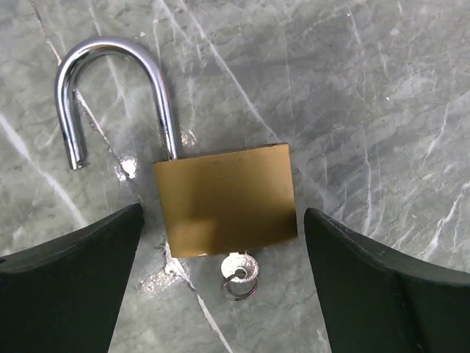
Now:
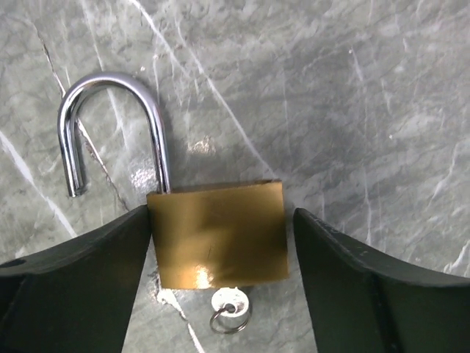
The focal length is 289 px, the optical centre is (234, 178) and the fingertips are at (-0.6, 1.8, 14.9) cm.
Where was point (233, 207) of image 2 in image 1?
[242, 170]
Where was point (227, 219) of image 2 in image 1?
[235, 183]
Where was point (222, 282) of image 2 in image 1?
[231, 247]
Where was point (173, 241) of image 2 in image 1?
[181, 209]
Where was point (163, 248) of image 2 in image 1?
[171, 216]
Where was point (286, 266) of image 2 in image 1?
[293, 228]
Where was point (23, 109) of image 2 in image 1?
[15, 79]
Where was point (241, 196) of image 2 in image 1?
[248, 160]
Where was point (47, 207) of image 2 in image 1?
[45, 183]
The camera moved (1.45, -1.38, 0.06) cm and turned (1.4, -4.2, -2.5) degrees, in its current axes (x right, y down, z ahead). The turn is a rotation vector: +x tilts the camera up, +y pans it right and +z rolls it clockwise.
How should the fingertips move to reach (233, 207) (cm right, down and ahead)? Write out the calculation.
Same point in image 1: (242, 170)
Lens distortion: small
With the camera's turn undone = (242, 170) rotated by (-1.4, 4.2, 2.5) degrees = (263, 178)
Shift in x = 263 − 233 = 30 px
Pixels from centre = 263 − 234 = 29 px
Depth = (focal length × move right − pixels from centre × move ahead) / shift = (289 × 1.45 − 29 × 0.06) / 30 = (419.05 − 1.74) / 30 = 417.31 / 30 = 13.9 cm
Right of the camera = (x − centre x) × depth / focal length = (233 − 234) × 13.9 / 289 = 0.0 cm
Down from the camera = (y − centre y) × depth / focal length = (207 − 178) × 13.9 / 289 = 1.4 cm
Offset = (right, down, depth) − fingertips = (0.0, 1.4, 13.9) − (-0.6, 1.8, 14.9) = (0.6, -0.4, -1.0) cm
Between the fingers? maybe
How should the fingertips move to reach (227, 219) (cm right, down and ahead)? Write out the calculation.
Same point in image 1: (235, 183)
Lens distortion: small
With the camera's turn undone = (235, 183) rotated by (-1.4, 4.2, 2.5) degrees = (256, 191)
Shift in x = 256 − 227 = 29 px
Pixels from centre = 256 − 234 = 22 px
Depth = (focal length × move right − pixels from centre × move ahead) / shift = (289 × 1.45 − 22 × 0.06) / 29 = (419.05 − 1.32) / 29 = 417.73 / 29 = 14.4 cm
Right of the camera = (x − centre x) × depth / focal length = (227 − 234) × 14.4 / 289 = -0.3 cm
Down from the camera = (y − centre y) × depth / focal length = (219 − 178) × 14.4 / 289 = 2.0 cm
Offset = (right, down, depth) − fingertips = (-0.3, 2.0, 14.4) − (-0.6, 1.8, 14.9) = (0.3, 0.2, -0.5) cm
Between the fingers? yes
